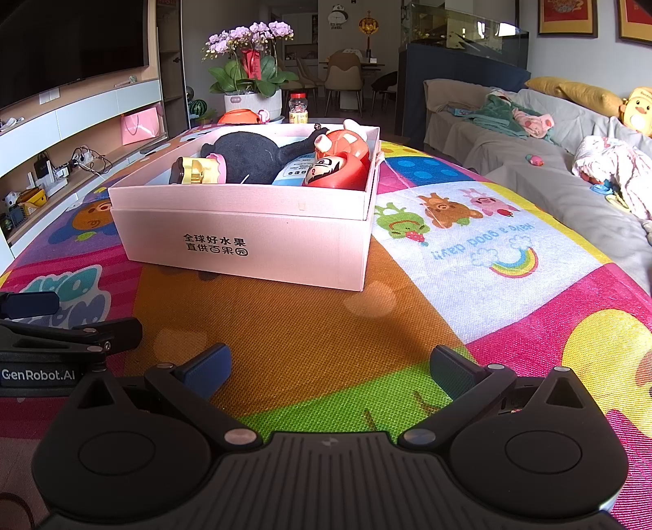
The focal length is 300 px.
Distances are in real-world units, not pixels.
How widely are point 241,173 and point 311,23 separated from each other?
19.581ft

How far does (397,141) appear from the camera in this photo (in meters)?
1.666

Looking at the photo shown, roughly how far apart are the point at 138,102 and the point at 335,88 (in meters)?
2.436

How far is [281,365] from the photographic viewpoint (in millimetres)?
148

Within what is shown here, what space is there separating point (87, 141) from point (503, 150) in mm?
2473

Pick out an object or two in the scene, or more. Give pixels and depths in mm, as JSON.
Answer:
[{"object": "black plush toy", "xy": [253, 157], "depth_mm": 261}, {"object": "pale pink cardboard box", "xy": [245, 241], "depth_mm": 182}, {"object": "light blue packet", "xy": [296, 169], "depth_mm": 260}, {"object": "bright cartoon play mat", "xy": [469, 261], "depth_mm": 216}]

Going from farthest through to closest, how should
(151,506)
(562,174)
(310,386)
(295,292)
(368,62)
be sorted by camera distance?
(368,62) → (562,174) → (295,292) → (310,386) → (151,506)

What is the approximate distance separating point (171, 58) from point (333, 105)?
7.699 ft

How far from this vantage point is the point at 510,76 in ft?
5.018

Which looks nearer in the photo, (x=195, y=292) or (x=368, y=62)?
(x=195, y=292)

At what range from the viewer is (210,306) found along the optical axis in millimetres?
181

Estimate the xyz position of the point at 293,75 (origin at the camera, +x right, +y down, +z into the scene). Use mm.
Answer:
(-165, -904, 1164)

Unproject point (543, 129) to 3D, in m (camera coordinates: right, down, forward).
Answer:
(1.094, -0.737, 1.136)

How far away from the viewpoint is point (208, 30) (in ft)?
8.186

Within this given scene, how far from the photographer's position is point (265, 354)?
15.4 cm

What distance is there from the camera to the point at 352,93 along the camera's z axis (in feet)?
11.468

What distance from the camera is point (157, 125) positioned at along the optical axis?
195.3 cm
